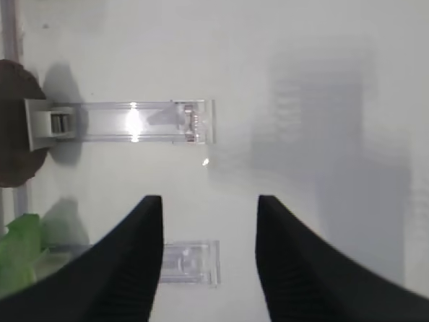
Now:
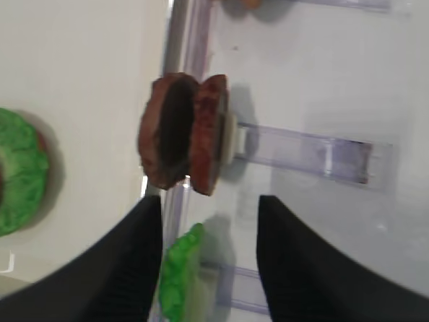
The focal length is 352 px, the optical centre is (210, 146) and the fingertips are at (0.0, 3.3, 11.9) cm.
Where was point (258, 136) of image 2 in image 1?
[86, 114]
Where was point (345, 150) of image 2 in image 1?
[172, 112]
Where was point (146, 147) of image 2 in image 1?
out of view
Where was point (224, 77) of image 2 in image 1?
[8, 62]
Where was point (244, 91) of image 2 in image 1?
[65, 69]
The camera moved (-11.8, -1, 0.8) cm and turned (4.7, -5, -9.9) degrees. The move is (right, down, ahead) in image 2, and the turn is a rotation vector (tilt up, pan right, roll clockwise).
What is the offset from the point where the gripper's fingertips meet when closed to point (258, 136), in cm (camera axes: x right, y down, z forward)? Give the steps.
In image 1: (86, 114)
Lens distortion: small
Without the rotation = (86, 114) rotated by (-4.7, 5, 9.9) degrees = (125, 126)
Shift in x = 125 - 258 = -133 px
Pixels from centre = 125 - 210 = -85 px
Depth = (focal length · move right - pixels from centre · move ahead) / shift = (352 · (-11.8) - (-85) · 0.8) / (-133) = (-4153.6 - (-68)) / (-133) = -4085.6 / (-133) = 30.7 cm
Right of the camera = (x - centre x) · depth / focal length = (258 - 210) · 30.7 / 352 = 4.2 cm
Down from the camera = (y - centre y) · depth / focal length = (136 - 146) · 30.7 / 352 = -0.9 cm
Offset = (right, down, depth) - fingertips = (4.2, -0.9, 30.7) - (0.0, 3.3, 11.9) = (4.2, -4.2, 18.8) cm
Would closing now pinch that exact spot? no
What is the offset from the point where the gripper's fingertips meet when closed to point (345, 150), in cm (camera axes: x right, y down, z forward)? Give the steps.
In image 1: (172, 112)
Lens distortion: small
Without the rotation = (172, 112) rotated by (-4.7, 5, 9.9) degrees = (207, 138)
Shift in x = 207 - 345 = -138 px
Pixels from centre = 207 - 210 = -3 px
Depth = (focal length · move right - pixels from centre · move ahead) / shift = (352 · (-11.8) - (-3) · 0.8) / (-138) = (-4153.6 - (-2.4)) / (-138) = -4151.2 / (-138) = 30.1 cm
Right of the camera = (x - centre x) · depth / focal length = (345 - 210) · 30.1 / 352 = 11.5 cm
Down from the camera = (y - centre y) · depth / focal length = (150 - 146) · 30.1 / 352 = 0.3 cm
Offset = (right, down, depth) - fingertips = (11.5, 0.3, 30.1) - (0.0, 3.3, 11.9) = (11.5, -3.0, 18.2) cm
Would closing now pinch that exact spot? no
